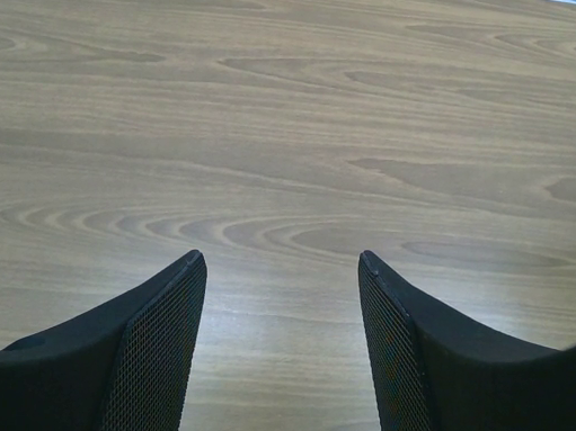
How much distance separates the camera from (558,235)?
39.4 centimetres

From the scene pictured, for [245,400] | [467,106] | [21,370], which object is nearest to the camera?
[21,370]

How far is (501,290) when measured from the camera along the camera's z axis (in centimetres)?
37.3

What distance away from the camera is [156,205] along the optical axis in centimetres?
37.1

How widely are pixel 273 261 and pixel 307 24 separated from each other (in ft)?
0.808

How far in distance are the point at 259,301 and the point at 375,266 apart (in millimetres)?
239

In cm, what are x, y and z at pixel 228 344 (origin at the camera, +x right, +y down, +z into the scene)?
(-4.6, 9.9, 34.2)

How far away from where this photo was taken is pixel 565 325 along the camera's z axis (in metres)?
0.369

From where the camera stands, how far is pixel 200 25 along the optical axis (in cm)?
43.0

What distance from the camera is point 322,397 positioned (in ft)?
1.102

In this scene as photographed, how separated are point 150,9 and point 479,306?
1.353 ft

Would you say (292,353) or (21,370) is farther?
(292,353)

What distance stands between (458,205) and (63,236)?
0.337 metres

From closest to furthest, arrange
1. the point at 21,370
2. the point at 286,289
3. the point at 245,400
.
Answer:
1. the point at 21,370
2. the point at 245,400
3. the point at 286,289

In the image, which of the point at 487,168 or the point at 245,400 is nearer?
the point at 245,400

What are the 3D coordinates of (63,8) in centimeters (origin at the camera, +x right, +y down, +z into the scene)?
(-21.7, -20.0, 42.2)

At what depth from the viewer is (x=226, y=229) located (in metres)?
0.370

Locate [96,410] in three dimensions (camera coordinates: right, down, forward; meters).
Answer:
(-0.031, 0.031, 0.071)

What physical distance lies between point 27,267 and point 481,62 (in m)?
0.461

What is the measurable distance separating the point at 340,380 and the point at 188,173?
0.210 m

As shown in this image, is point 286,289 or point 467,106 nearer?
point 286,289

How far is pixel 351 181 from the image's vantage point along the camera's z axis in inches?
15.45

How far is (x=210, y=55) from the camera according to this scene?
1.377 feet
